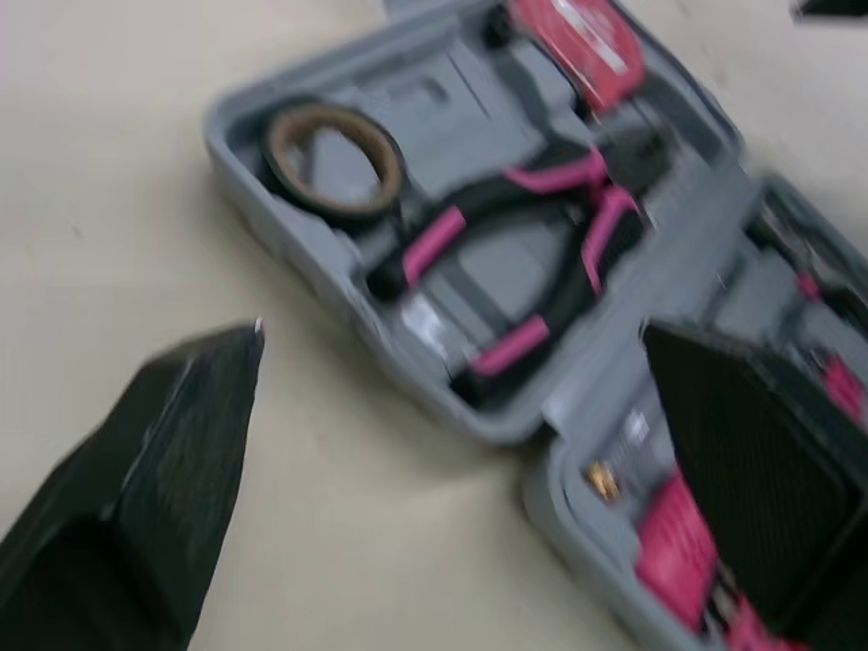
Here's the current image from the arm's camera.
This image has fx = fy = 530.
The black tape roll near 300,118 is how far from the camera? [cm]
approx. 16.3 cm

With the gripper opened to 10 cm, will the black tape roll near 300,118 fit between the fingers? Write 1 for yes and 0 for no.
1

